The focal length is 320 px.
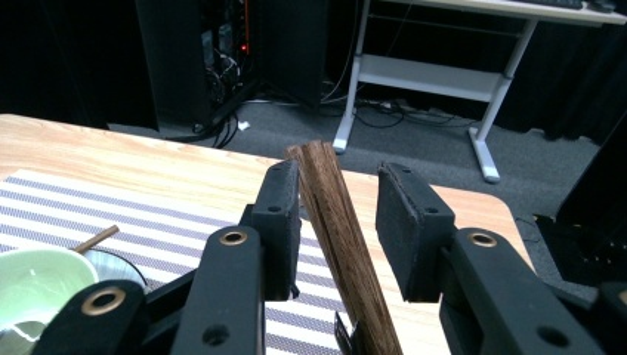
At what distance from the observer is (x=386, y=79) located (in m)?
1.697

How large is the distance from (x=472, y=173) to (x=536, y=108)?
2.179ft

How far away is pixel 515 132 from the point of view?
1887mm

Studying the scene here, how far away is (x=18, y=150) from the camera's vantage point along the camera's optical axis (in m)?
0.451

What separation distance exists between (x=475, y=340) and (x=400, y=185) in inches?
1.65

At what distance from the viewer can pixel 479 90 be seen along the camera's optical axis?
63.87 inches

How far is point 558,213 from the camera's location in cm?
117.3

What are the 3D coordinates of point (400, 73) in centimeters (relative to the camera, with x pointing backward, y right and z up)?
(-166.3, 45.4, 54.2)

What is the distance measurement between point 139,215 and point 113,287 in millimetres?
353

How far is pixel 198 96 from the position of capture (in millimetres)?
1492

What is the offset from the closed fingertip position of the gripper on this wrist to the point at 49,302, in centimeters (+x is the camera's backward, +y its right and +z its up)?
(-14.0, -21.7, -9.2)

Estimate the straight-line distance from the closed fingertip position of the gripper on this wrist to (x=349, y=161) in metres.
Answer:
1.447

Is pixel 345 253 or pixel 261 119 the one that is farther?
pixel 261 119

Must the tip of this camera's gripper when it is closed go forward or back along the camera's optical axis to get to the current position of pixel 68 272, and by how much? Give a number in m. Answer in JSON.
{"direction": "forward", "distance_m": 0.131}

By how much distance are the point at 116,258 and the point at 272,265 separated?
276mm

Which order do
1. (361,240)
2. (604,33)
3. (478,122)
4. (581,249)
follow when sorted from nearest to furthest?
1. (361,240)
2. (581,249)
3. (604,33)
4. (478,122)

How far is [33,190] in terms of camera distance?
391mm

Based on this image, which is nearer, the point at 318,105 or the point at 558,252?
the point at 558,252

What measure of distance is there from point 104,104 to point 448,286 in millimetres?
1634

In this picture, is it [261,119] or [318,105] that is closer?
[318,105]

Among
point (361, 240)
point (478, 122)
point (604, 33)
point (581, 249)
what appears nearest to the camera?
point (361, 240)

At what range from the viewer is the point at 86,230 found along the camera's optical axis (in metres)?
0.349

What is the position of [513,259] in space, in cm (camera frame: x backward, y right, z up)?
(-6.4, 4.1, -1.7)

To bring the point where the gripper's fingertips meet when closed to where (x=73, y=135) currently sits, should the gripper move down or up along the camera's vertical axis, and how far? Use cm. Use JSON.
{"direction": "up", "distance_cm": 7.1}

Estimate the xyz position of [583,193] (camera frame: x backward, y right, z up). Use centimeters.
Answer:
(-108.4, 92.2, -5.2)

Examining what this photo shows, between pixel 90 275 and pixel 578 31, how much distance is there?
2.103m

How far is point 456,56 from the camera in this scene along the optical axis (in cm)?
169.1
